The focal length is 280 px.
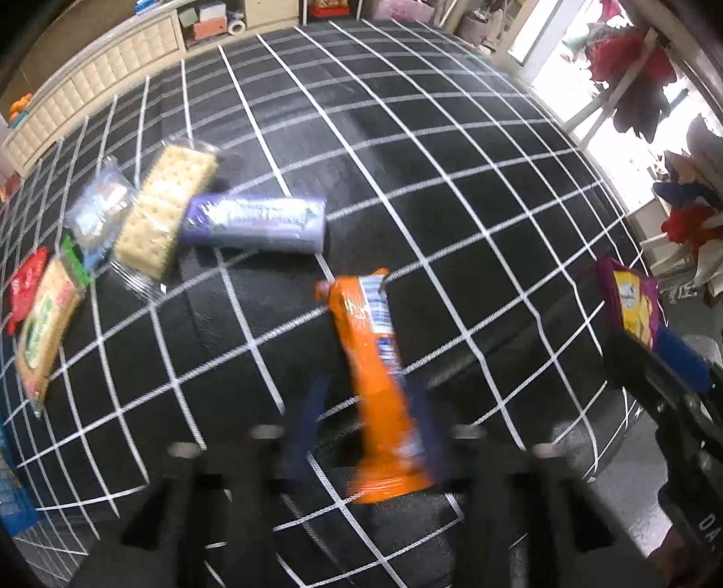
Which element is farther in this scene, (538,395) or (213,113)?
(213,113)

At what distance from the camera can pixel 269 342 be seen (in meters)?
0.134

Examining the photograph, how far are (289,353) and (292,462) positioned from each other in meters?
0.071

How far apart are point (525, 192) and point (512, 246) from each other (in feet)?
0.195

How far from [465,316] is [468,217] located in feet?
0.218

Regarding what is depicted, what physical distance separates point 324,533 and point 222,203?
182mm

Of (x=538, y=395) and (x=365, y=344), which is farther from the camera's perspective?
(x=538, y=395)

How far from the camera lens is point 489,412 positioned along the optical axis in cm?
13.4

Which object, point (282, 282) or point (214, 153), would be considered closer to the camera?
point (282, 282)

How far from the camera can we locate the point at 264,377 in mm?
129

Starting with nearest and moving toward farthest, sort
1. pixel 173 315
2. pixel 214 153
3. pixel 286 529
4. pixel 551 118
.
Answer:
pixel 286 529 < pixel 173 315 < pixel 214 153 < pixel 551 118

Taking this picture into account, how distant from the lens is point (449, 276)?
155 mm

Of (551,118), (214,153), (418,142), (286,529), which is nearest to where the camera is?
(286,529)

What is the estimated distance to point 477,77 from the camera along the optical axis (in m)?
0.239

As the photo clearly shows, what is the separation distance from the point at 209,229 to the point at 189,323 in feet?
0.169

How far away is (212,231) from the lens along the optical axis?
12.8 centimetres

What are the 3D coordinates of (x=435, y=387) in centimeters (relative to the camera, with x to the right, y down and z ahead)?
(3.8, 4.8, 13.6)

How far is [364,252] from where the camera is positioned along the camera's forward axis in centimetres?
15.4

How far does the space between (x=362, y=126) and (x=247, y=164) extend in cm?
8.8

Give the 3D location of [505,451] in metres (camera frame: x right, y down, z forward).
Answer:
(0.040, 0.043, 0.061)

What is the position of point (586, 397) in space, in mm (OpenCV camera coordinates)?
(160, 72, 141)

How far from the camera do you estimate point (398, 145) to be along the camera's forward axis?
0.182 metres

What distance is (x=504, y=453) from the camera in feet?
0.199
